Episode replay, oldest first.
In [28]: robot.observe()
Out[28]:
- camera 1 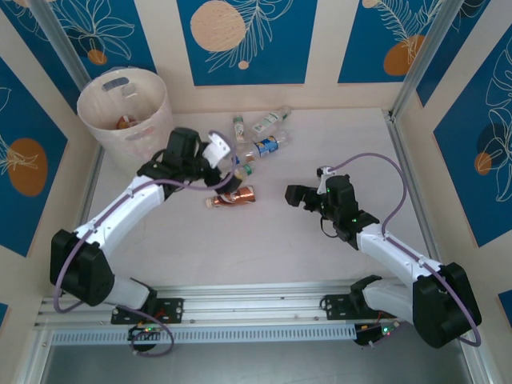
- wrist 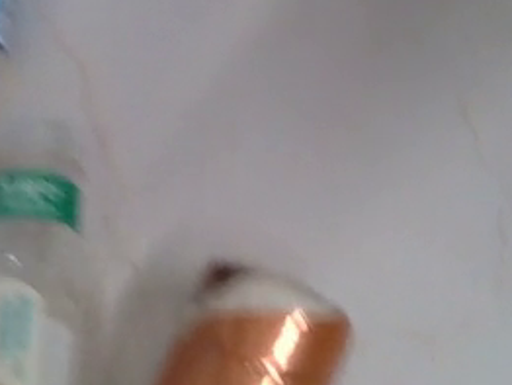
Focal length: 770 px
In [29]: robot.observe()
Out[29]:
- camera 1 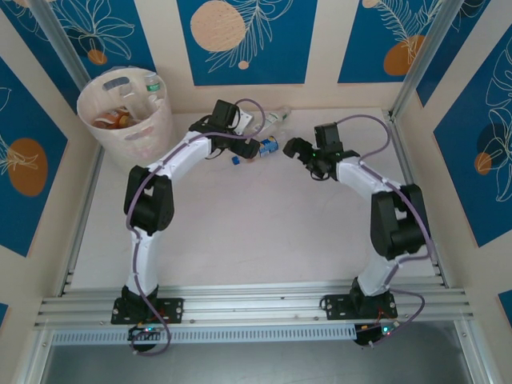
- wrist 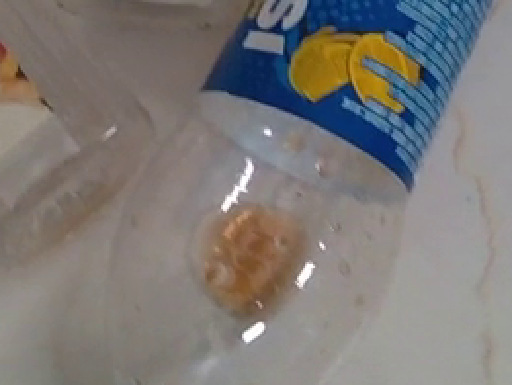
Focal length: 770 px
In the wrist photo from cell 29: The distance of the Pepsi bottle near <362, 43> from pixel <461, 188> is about 7.4 cm.
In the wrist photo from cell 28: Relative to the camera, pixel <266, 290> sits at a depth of 25.3 cm.
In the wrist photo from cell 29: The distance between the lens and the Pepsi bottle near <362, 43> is 16.6 cm.
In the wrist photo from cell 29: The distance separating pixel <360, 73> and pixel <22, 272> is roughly 11.1 cm.
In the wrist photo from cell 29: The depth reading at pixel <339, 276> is 16.3 cm.
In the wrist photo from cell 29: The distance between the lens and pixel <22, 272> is 21.3 cm.
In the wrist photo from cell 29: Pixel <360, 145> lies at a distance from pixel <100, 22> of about 9.5 cm.
